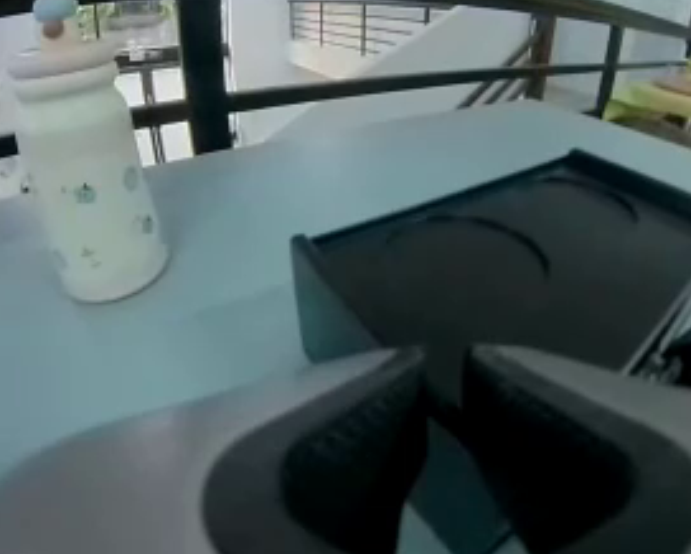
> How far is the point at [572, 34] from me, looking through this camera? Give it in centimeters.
About 332.3 cm from the camera.
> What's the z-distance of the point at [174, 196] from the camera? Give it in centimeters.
Its depth is about 39.1 cm.
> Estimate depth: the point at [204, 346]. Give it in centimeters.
The point at [204, 346] sits about 24.1 cm away.
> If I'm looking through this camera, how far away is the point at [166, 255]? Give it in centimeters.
Its depth is about 30.0 cm.
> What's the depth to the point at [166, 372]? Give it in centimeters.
It's roughly 22.7 cm from the lens.
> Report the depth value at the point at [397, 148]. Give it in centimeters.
That's 49.8 cm.
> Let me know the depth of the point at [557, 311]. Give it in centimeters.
Maybe 15.1 cm.
